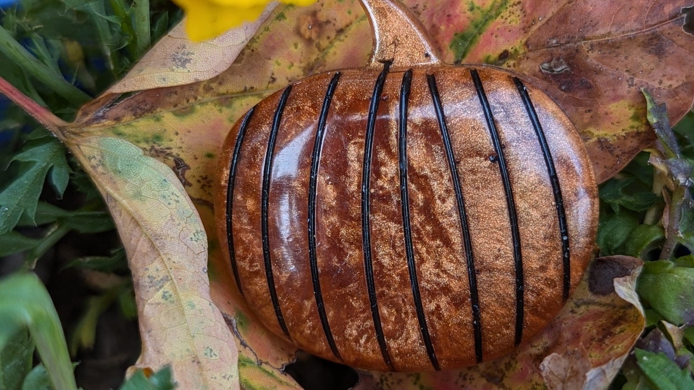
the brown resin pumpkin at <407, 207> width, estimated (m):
0.051
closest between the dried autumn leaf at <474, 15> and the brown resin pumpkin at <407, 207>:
brown resin pumpkin
